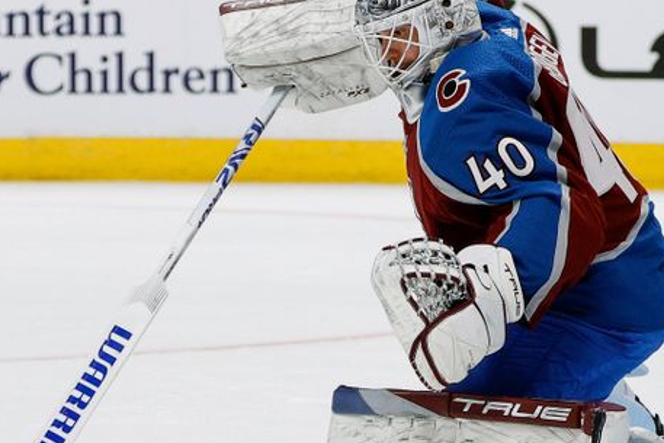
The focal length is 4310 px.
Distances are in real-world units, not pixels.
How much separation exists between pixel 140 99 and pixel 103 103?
0.53 feet

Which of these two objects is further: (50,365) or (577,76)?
(577,76)

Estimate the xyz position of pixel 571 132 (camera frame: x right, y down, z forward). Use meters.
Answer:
(0.33, -0.12, 5.96)

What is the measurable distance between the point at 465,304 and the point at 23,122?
12.6m

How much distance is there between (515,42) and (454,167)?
11.6 inches

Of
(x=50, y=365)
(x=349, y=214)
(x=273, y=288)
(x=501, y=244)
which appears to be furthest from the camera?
(x=349, y=214)

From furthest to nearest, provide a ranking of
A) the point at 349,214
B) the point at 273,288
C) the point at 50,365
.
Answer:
1. the point at 349,214
2. the point at 273,288
3. the point at 50,365

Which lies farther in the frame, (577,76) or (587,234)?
(577,76)

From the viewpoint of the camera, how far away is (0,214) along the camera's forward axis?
15.4 m

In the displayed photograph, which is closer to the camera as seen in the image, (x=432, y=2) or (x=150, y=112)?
(x=432, y=2)

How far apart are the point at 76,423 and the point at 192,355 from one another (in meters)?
3.40

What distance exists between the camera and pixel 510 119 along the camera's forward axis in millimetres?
5678

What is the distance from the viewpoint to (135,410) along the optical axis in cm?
794

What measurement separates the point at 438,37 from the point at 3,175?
12314 mm

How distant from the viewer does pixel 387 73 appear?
19.4ft

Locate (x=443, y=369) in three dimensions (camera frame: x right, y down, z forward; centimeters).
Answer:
(14, 19, 549)

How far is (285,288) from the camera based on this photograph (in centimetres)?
1156

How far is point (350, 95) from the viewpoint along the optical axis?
20.5 feet

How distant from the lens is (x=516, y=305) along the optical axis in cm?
556

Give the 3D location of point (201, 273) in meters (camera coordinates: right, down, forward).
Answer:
(-0.37, 0.15, 12.18)

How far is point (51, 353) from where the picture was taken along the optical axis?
9334 mm

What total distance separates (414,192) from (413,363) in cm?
50

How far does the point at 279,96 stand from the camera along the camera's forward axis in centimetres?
631
